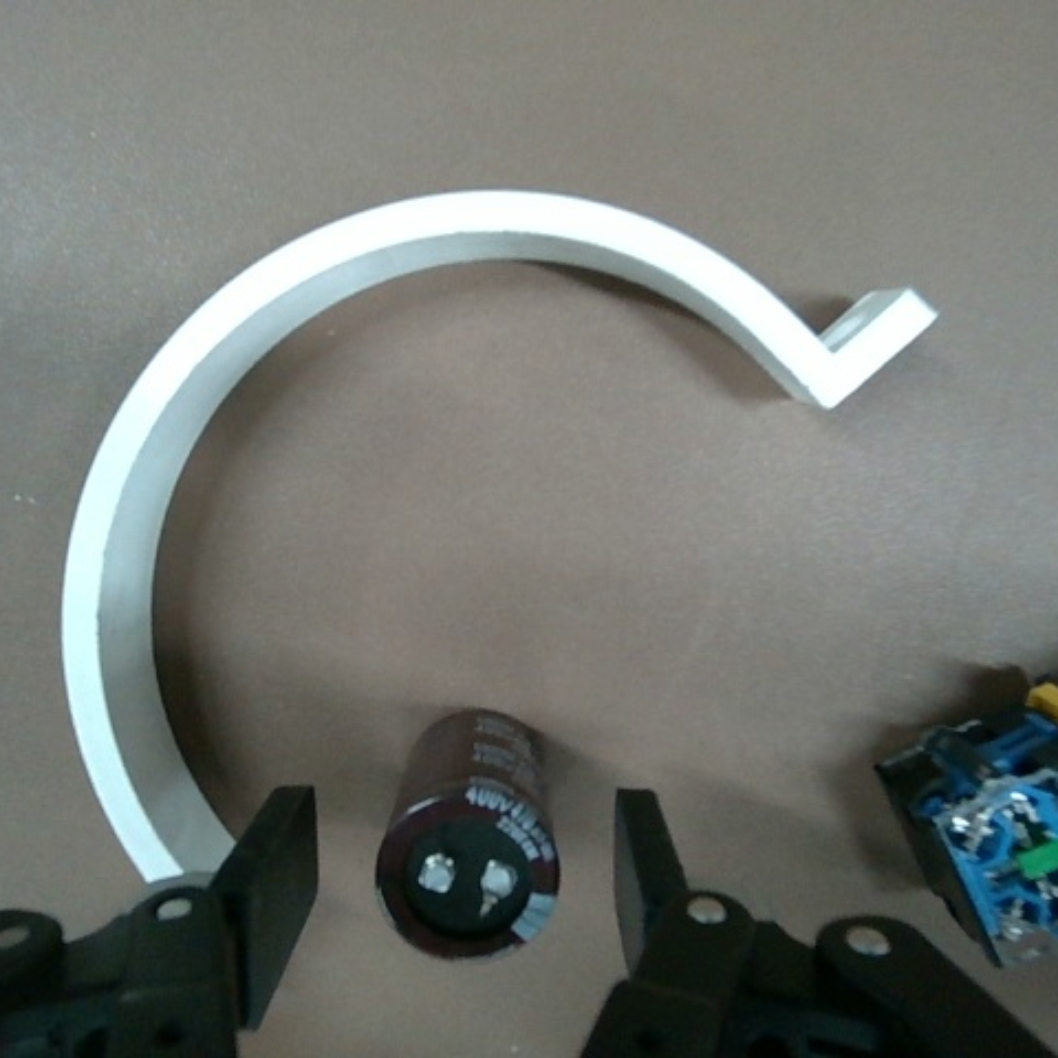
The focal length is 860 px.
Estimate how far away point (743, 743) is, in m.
0.183
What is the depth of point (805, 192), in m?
0.171
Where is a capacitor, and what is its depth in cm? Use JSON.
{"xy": [470, 867], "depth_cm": 13.8}
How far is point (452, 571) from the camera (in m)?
0.178
